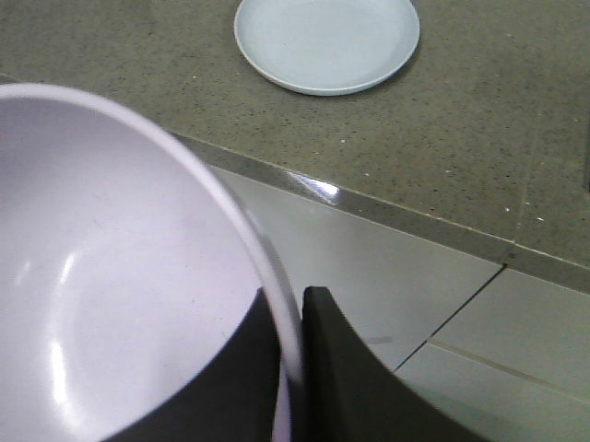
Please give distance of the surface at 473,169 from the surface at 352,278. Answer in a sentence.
The distance of the surface at 473,169 from the surface at 352,278 is about 10.0 inches.
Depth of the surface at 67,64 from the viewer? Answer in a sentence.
Seen from the camera, the surface at 67,64 lies at a depth of 22.2 inches.
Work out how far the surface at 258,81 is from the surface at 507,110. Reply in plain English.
Straight-line distance, the surface at 258,81 to the surface at 507,110: 11.6 inches.
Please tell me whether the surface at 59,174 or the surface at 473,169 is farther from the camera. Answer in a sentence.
Comparing the surface at 59,174 with the surface at 473,169, the object at greater depth is the surface at 473,169.
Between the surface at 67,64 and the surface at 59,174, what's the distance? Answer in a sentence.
The 3D distance between the surface at 67,64 and the surface at 59,174 comes to 19.0 inches.
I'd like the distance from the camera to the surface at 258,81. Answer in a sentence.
In camera coordinates, the surface at 258,81 has a depth of 22.1 inches.
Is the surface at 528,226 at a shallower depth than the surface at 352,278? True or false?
True
